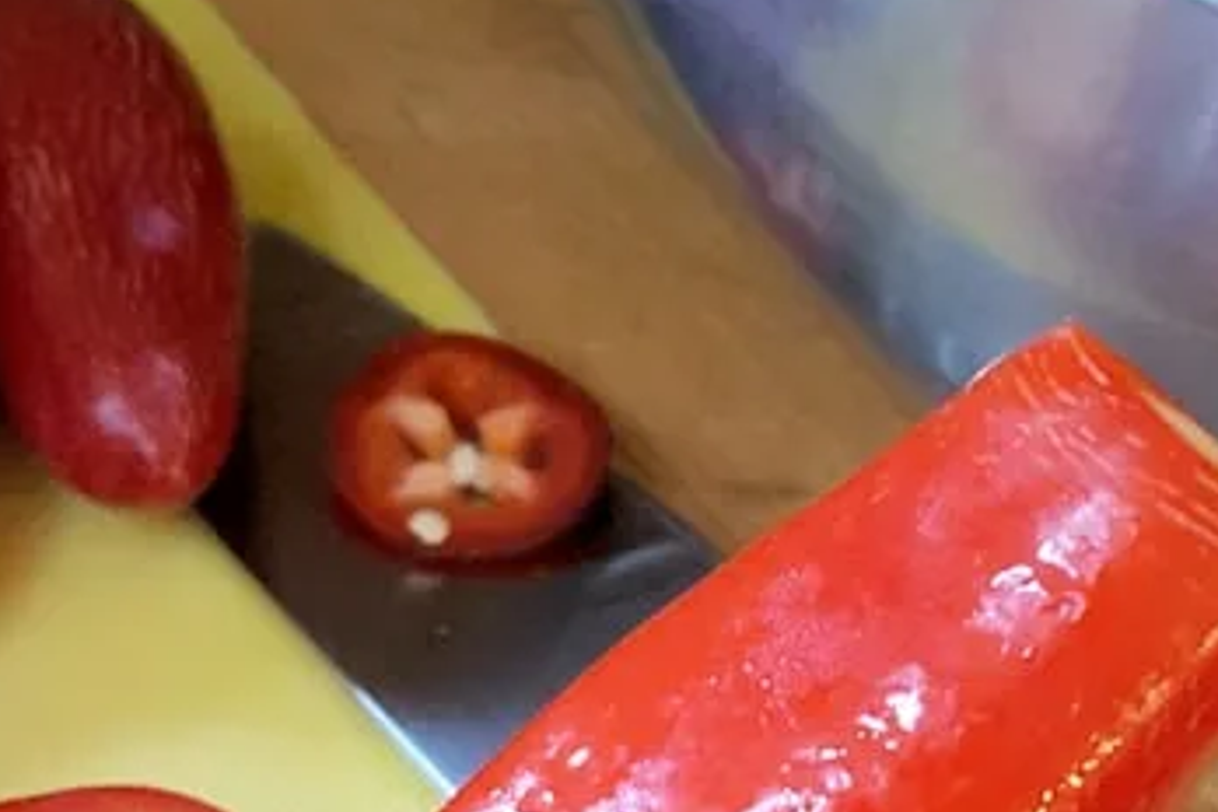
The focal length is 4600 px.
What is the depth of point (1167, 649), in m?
0.28
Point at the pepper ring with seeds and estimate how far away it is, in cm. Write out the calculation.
Pixel: (467, 449)
Edges: (334, 435), (607, 463)
Span in pixels = √((607 − 334)² + (463 − 435)²) = 274 px
Real span ≈ 2.5 cm
Depth = focal length × real span ÷ span in pixels = 4600 × 2.5 ÷ 274 = 42.0 cm
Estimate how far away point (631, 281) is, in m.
0.45
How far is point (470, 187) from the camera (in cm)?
46.1
